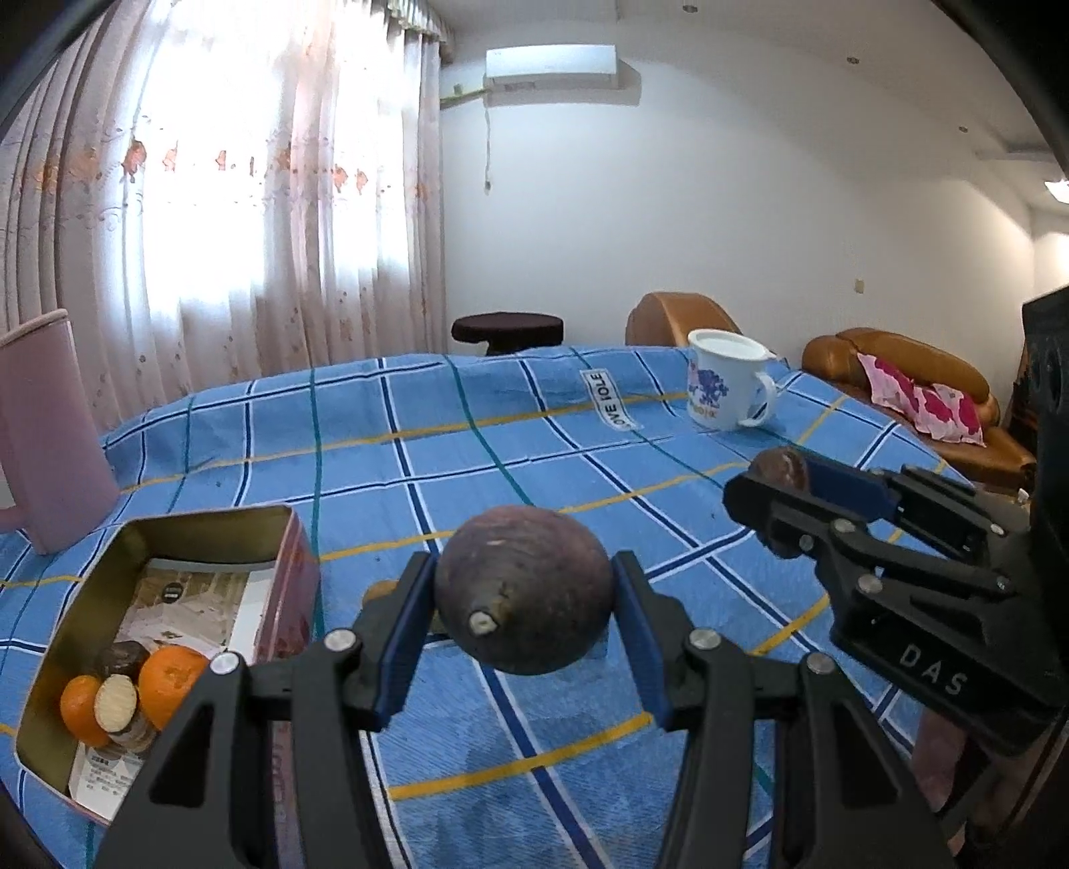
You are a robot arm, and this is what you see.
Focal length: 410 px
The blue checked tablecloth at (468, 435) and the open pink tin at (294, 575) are 9.3 inches apart.
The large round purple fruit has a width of 1.9 inches.
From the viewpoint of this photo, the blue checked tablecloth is 15.5 inches away.
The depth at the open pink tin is 7.1 inches.
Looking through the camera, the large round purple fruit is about 3.6 inches away.
